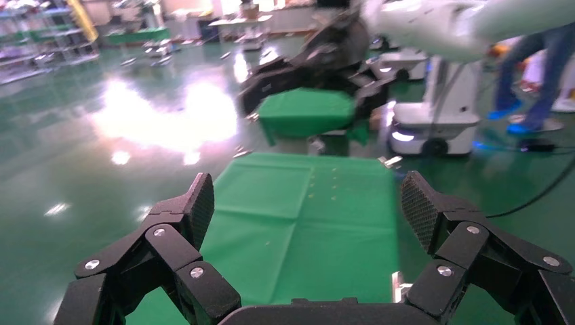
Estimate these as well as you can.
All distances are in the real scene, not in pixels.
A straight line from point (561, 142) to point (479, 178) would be 0.92 meters long.
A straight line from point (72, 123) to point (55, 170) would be 1.01 meters long.
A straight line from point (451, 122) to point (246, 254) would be 1.77 meters long.
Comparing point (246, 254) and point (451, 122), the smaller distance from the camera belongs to point (246, 254).
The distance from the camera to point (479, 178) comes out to 1.85 meters.
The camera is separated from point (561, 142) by 2.17 meters.
